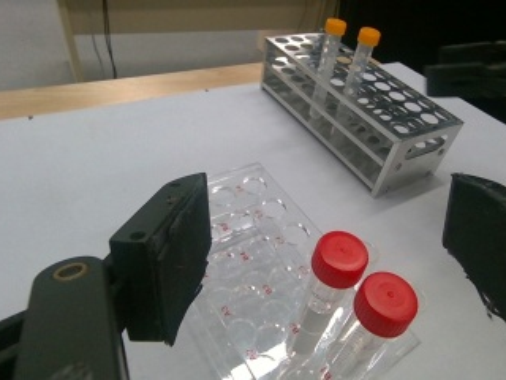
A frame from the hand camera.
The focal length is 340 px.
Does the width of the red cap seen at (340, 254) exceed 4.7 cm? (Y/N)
N.
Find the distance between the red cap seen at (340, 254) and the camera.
Approximately 5.1 in.
